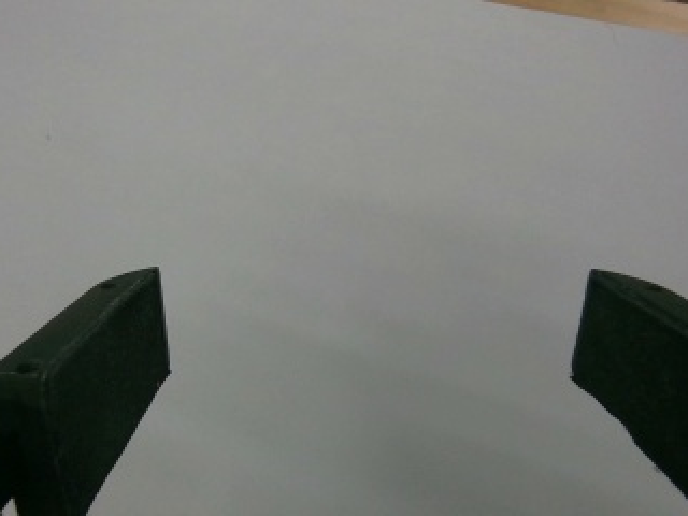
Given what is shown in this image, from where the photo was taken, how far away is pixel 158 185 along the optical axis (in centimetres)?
20.0

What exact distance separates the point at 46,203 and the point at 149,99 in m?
0.077

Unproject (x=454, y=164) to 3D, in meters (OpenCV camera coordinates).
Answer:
(0.050, -0.042, 0.212)

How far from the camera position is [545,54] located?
0.268m

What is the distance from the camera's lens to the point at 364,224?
0.189 metres

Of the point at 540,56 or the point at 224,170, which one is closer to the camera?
the point at 224,170

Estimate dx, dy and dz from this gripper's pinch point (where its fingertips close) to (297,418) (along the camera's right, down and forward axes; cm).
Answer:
(-1.9, 4.3, 3.0)

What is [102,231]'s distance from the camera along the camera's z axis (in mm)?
185

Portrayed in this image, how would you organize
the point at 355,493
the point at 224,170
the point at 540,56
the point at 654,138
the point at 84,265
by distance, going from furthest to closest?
the point at 540,56 → the point at 654,138 → the point at 224,170 → the point at 84,265 → the point at 355,493

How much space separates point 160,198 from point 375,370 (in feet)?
0.380

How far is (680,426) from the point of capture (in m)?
0.072

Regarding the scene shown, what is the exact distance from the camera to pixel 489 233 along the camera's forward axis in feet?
0.617

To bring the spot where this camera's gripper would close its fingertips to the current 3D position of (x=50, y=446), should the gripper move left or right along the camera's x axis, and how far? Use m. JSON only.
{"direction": "left", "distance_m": 0.043}

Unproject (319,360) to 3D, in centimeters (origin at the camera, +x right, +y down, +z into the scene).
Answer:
(-0.8, 3.4, 15.4)

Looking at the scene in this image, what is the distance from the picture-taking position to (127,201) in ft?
0.638

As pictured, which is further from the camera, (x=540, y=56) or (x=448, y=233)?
(x=540, y=56)

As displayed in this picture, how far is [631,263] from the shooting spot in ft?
0.594

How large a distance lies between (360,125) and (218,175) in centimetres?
7.3

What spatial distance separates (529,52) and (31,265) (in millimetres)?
274

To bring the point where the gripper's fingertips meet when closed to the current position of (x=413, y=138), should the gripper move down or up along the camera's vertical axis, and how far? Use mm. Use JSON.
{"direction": "up", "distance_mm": 63}

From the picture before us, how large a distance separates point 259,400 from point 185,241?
72mm

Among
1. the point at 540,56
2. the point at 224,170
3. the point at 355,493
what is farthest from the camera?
the point at 540,56

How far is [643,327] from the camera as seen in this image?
78mm

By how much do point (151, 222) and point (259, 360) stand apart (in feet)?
0.255

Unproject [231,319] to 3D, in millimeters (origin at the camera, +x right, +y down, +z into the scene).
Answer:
(-39, 21, 162)

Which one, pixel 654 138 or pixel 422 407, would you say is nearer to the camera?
pixel 422 407

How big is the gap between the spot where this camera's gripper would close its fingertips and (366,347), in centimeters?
5.1
